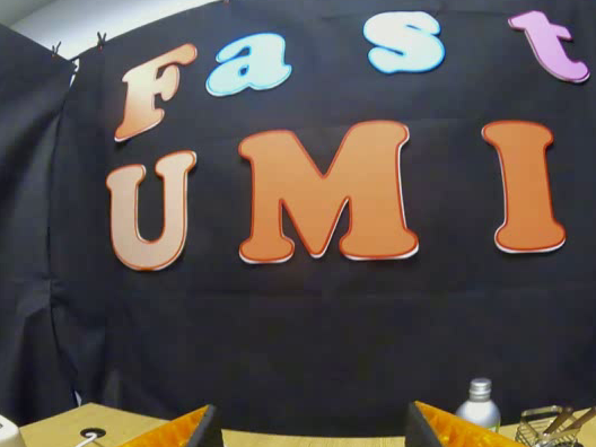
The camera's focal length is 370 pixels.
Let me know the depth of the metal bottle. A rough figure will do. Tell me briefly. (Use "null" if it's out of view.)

Approximately 34cm.

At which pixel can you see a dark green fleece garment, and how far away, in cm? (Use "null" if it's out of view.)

null

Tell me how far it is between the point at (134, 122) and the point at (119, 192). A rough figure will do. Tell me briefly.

Looks like 24cm.

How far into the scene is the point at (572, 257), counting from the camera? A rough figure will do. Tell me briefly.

I'd say 59cm.

